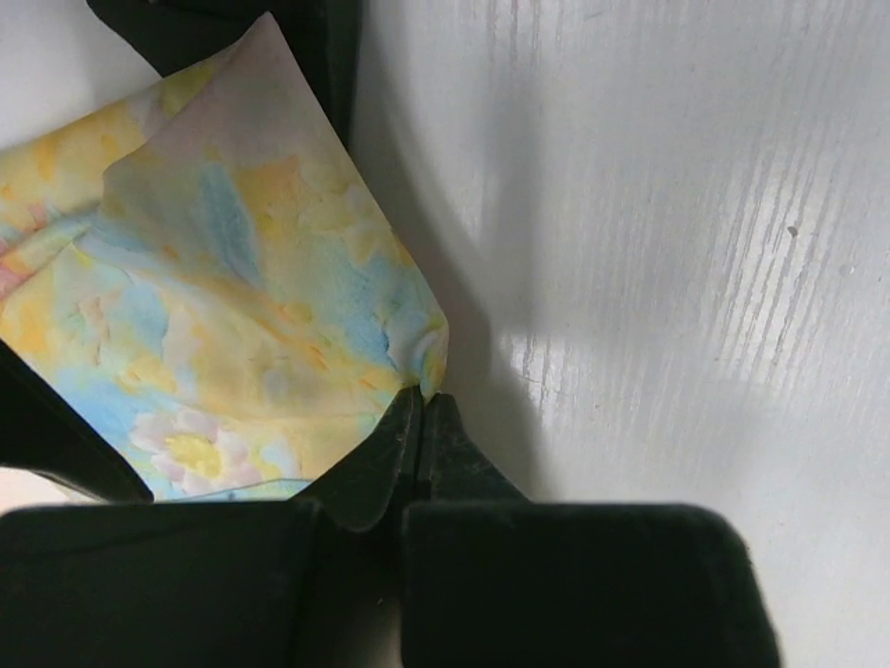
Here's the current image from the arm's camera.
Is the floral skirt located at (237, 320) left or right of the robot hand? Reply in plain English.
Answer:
With respect to the fingers, the floral skirt located at (237, 320) is located on the left.
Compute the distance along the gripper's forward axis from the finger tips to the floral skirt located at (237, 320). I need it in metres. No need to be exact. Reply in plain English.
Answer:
Projected onto the approach axis, the distance from the fingertips to the floral skirt located at (237, 320) comes to 0.03 m.
